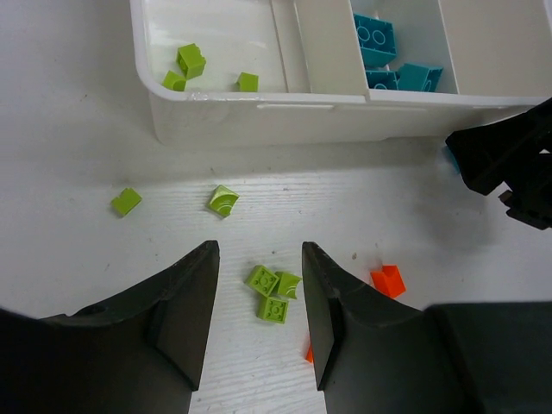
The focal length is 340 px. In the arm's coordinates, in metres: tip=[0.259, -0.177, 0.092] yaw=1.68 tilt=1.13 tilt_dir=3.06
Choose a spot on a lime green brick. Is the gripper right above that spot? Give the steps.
Lime green brick: pixel (286, 288)
Spot straight below the gripper: (221, 260)
Gap right in the image ≈ 0.044 m
Gap up in the image ≈ -0.019 m
Image right, in the arm's axes = (cos(yaw), sin(yaw)) = (cos(1.68), sin(1.68)) = (-0.109, 0.994)
Image up, in the arm's axes = (-sin(yaw), cos(yaw)) = (-0.994, -0.109)
Move = gap right × image right + gap up × image up = 0.044 × (-0.109, 0.994) + (-0.019) × (-0.994, -0.109) = (0.014, 0.046) m
New position = tip + move = (0.259, -0.177) + (0.014, 0.046) = (0.273, -0.131) m
Length of the move = √(0.014² + 0.046²) = 0.048 m
Lined up (within 0.02 m)? 0.048 ≥ 0.02, so no
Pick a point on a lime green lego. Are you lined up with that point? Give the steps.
Lime green lego: pixel (191, 60)
Spot straight below the gripper: (221, 260)
Gap right in the image ≈ -0.029 m
Gap up in the image ≈ 0.131 m
Image right, in the arm's axes = (cos(yaw), sin(yaw)) = (cos(1.68), sin(1.68)) = (-0.109, 0.994)
Image up, in the arm's axes = (-sin(yaw), cos(yaw)) = (-0.994, -0.109)
Move = gap right × image right + gap up × image up = -0.029 × (-0.109, 0.994) + 0.131 × (-0.994, -0.109) = (-0.127, -0.043) m
New position = tip + move = (0.259, -0.177) + (-0.127, -0.043) = (0.132, -0.220) m
Length of the move = √((-0.127)² + (-0.043)²) = 0.134 m
Lined up (within 0.02 m)? 0.134 ≥ 0.02, so no
